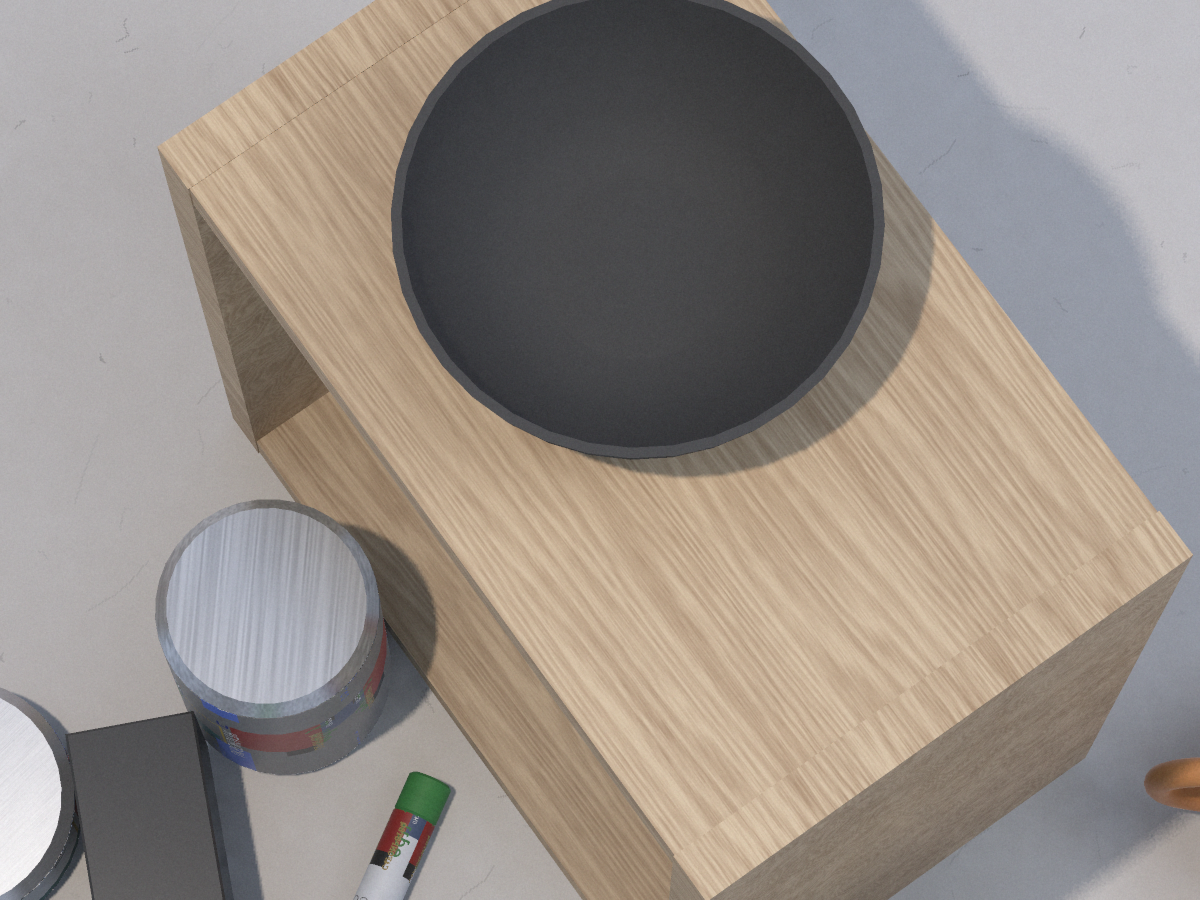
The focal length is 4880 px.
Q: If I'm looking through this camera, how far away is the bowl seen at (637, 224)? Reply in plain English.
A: The depth at the bowl seen at (637, 224) is 1.42 m.
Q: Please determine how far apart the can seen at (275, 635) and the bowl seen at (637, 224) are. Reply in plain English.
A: Going straight from the can seen at (275, 635) to the bowl seen at (637, 224) covers 0.25 m.
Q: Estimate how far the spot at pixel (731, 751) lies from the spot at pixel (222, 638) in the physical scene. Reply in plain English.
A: The actual distance between the spot at pixel (222, 638) and the spot at pixel (731, 751) is close to 0.27 m.
